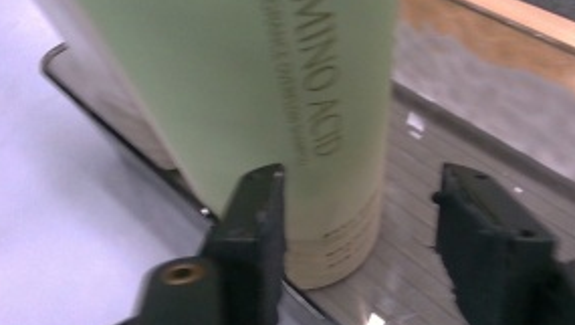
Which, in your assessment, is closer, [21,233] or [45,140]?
[21,233]

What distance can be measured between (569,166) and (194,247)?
201 mm

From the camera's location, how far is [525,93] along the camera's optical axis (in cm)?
20.8

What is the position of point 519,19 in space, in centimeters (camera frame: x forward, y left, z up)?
(32.6, -17.9, 11.1)

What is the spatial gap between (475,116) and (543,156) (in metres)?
0.043

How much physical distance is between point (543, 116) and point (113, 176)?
0.240 meters

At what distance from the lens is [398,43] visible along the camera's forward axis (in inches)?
9.89

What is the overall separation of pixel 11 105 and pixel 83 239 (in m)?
0.129

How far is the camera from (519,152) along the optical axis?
23.4 cm

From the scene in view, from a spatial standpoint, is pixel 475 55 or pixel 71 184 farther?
pixel 71 184

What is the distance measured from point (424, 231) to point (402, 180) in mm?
32

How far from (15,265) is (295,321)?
15.7 cm

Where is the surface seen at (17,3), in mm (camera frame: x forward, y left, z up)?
(380, 221, 131)

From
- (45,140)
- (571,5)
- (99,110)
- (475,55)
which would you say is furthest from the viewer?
(571,5)

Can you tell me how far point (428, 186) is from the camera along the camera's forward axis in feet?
0.763

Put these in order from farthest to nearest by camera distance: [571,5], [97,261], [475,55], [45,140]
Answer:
[571,5] → [45,140] → [97,261] → [475,55]

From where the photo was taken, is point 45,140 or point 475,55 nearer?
point 475,55

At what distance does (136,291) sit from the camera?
0.226m

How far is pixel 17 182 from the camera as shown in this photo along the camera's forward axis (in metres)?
0.277

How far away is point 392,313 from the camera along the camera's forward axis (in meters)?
0.200

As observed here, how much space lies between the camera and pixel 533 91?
0.204 metres

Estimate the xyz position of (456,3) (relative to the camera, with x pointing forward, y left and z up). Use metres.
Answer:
(0.202, -0.080, 0.075)

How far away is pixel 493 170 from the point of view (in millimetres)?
231
